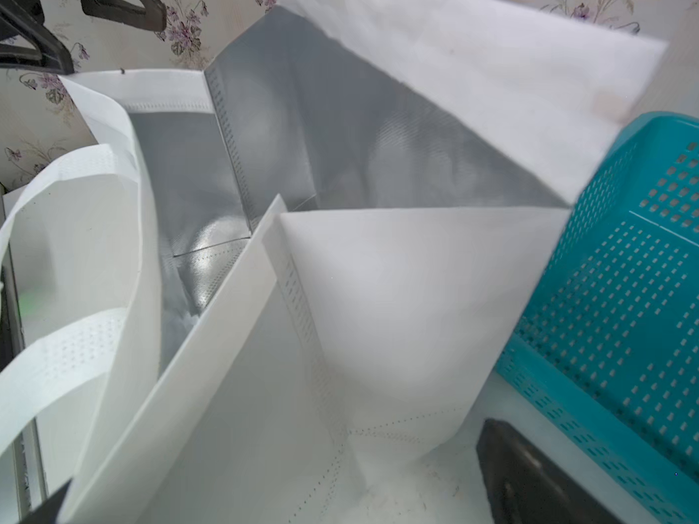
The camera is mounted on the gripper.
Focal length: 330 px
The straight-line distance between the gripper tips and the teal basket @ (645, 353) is 383 mm.
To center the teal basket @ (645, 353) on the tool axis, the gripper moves 309 mm right and 137 mm down.
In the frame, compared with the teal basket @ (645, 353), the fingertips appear lower.
